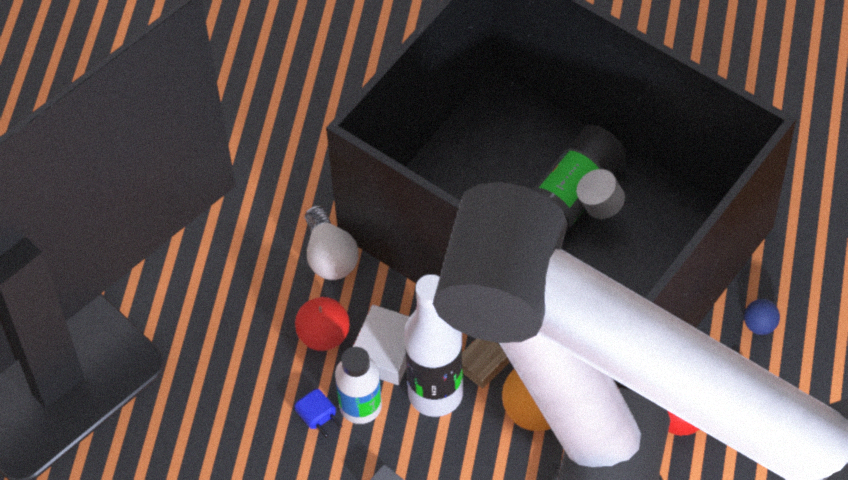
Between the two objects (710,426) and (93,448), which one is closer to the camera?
(710,426)

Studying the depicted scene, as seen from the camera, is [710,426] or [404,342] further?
[404,342]

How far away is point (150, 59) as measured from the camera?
218.2 cm

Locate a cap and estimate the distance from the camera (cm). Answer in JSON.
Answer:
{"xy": [600, 194], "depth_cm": 246.4}

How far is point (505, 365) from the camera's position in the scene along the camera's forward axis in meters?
2.445

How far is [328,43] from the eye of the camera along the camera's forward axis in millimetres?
2682

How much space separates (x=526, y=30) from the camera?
2539mm

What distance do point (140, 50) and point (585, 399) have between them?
1.805 ft

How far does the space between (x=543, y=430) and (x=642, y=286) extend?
0.696 ft

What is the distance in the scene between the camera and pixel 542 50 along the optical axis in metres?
2.549

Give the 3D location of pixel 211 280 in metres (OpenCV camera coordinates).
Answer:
(-0.242, 0.046, 2.514)

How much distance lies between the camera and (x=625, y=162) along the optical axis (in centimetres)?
257.9

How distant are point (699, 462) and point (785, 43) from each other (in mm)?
572

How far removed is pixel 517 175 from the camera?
8.444 feet

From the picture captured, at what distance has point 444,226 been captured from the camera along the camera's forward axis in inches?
92.48

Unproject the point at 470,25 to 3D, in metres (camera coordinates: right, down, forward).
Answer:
(0.053, -0.245, 2.523)

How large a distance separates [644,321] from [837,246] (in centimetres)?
64.1

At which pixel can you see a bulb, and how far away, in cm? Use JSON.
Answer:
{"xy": [329, 246], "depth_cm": 246.7}

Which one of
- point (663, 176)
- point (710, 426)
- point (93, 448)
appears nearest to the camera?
point (710, 426)
